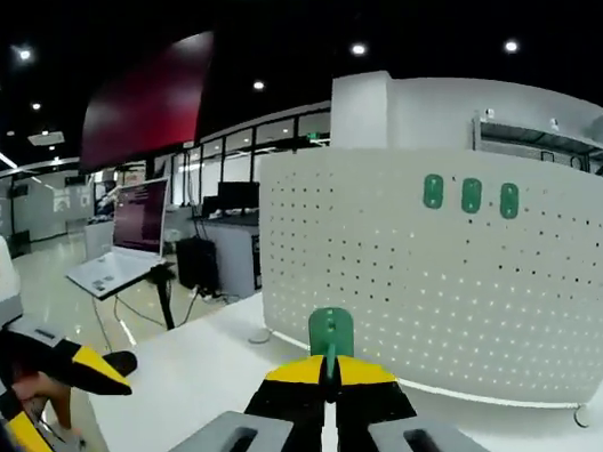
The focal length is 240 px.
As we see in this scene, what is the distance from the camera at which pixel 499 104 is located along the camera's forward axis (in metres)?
1.715

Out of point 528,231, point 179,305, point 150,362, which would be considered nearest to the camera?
point 528,231

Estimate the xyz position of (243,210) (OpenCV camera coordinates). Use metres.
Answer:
(-0.728, -0.199, 2.985)

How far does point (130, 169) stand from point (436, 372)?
683.5 cm

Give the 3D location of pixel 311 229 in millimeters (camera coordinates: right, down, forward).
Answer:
(16, 7, 401)

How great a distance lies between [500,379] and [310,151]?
484 mm

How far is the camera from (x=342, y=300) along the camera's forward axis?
0.377m

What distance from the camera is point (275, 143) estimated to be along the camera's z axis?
13.777 ft

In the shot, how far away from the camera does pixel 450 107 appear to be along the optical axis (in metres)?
2.089

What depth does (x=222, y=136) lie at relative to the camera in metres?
5.177

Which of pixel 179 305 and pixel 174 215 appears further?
pixel 174 215

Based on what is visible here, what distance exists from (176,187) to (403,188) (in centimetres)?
668.7

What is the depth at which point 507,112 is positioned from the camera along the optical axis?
167.5 cm

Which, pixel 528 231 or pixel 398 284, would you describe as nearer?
pixel 528 231

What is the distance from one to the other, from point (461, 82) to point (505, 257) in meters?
2.879

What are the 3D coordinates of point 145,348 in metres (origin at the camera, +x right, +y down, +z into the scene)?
(-0.348, 0.251, 0.392)

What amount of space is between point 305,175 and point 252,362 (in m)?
0.354

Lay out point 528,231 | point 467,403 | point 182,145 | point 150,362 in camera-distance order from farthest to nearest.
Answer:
point 182,145, point 150,362, point 467,403, point 528,231

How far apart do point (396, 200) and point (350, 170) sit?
0.274 ft

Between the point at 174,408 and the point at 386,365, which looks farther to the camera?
the point at 386,365

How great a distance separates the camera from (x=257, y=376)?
0.359 m

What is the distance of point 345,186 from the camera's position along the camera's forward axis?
1.160ft

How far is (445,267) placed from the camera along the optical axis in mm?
271
